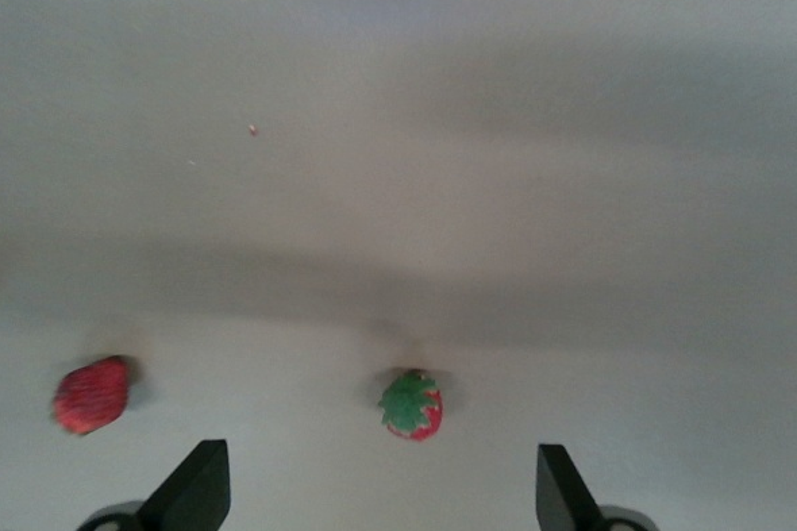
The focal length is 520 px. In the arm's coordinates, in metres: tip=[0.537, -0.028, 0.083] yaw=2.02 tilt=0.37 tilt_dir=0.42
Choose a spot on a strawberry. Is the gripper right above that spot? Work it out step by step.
Strawberry: at (89, 401)
Going straight down, the gripper lands at: (399, 295)
Gap right in the image ≈ -0.150 m
Gap up in the image ≈ -0.047 m
Image right, in the arm's axes = (cos(yaw), sin(yaw)) = (cos(2.02), sin(2.02)) = (-0.434, 0.901)
Image up, in the arm's axes = (-sin(yaw), cos(yaw)) = (-0.901, -0.434)
Move = gap right × image right + gap up × image up = -0.150 × (-0.434, 0.901) + (-0.047) × (-0.901, -0.434) = (0.107, -0.115) m
Target = tip + move = (0.537, -0.028) + (0.107, -0.115) = (0.644, -0.143) m
Length of the move = √(0.107² + (-0.115)²) = 0.157 m
Lined up (within 0.02 m)? 0.157 ≥ 0.02, so no
